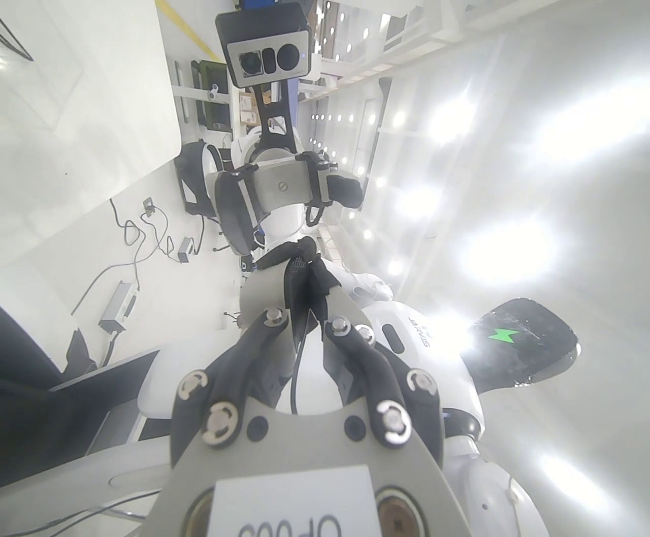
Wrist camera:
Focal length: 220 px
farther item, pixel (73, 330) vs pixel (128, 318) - pixel (128, 318)
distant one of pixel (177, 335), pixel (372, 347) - pixel (177, 335)
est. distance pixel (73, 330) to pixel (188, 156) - 1.92 m
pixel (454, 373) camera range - 0.42 m
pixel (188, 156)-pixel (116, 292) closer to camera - pixel (116, 292)
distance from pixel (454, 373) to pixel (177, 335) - 2.33 m
